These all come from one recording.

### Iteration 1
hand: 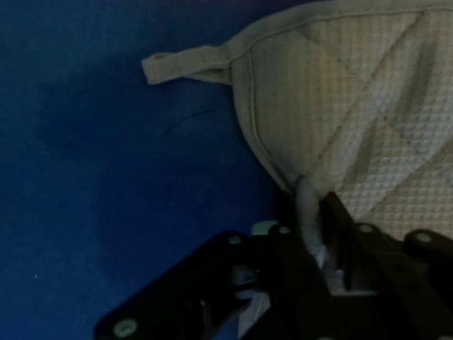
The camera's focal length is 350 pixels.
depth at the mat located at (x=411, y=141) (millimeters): 166
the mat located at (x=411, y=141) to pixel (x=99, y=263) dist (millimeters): 173
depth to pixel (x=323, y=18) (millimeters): 159

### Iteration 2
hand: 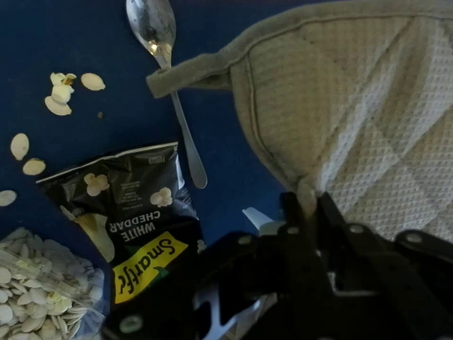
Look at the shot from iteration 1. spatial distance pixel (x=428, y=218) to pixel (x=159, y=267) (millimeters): 143

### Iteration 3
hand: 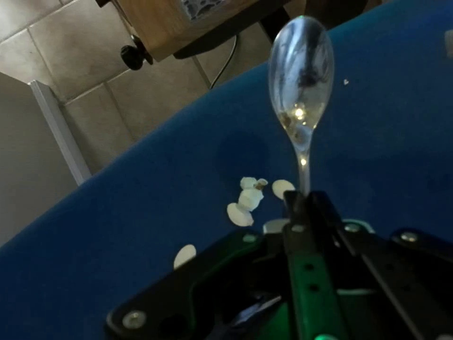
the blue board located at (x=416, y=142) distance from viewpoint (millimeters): 230

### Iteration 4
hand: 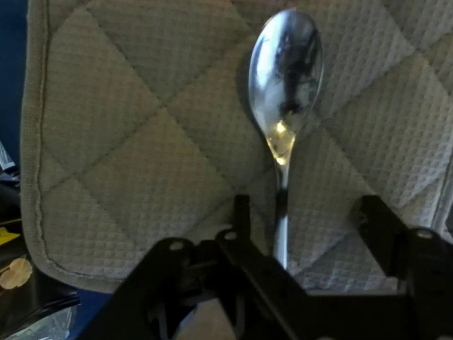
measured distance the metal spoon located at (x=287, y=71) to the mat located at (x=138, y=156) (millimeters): 80
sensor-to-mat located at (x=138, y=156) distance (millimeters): 166
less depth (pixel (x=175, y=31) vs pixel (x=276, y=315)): pixel (x=276, y=315)
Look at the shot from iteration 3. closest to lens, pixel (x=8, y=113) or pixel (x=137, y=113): pixel (x=8, y=113)
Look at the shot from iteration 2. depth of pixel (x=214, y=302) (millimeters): 104
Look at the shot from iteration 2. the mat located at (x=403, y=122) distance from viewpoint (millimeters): 176
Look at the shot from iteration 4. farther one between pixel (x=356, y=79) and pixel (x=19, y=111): pixel (x=19, y=111)
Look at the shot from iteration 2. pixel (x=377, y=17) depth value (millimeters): 161
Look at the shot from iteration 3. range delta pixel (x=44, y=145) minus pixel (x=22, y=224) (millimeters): 274
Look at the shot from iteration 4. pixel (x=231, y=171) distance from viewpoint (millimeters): 171
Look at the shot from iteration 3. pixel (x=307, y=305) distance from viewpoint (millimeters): 80
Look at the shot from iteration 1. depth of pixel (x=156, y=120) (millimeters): 179
